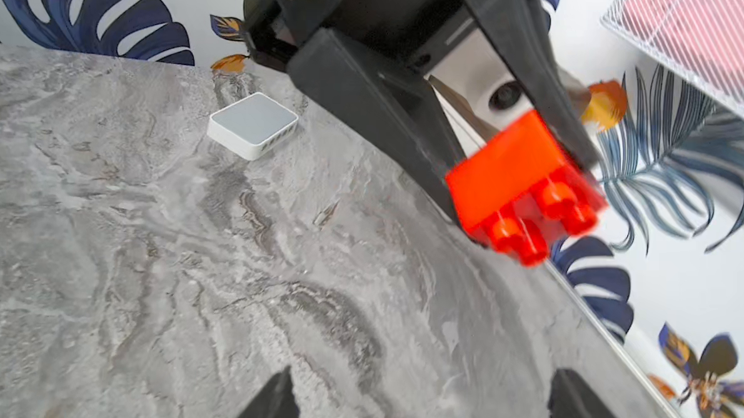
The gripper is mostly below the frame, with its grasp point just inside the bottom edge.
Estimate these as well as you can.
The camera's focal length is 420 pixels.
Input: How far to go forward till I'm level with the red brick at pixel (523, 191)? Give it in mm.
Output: 31 mm
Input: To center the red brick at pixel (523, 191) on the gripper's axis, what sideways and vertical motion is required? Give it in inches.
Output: right 0.9 in, then up 1.2 in
